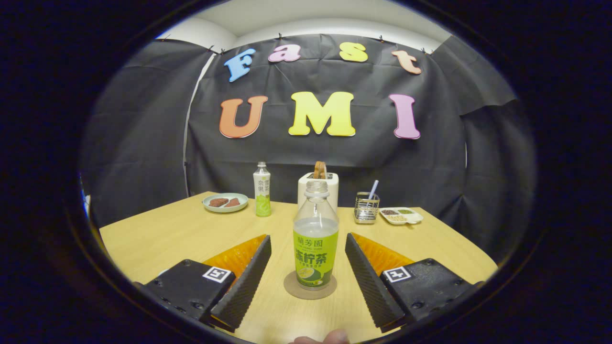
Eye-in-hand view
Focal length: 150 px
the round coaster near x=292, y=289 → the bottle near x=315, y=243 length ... 6.0 inches
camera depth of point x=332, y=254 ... 7.1 inches
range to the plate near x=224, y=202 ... 23.6 inches
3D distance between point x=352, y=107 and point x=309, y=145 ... 12.9 inches
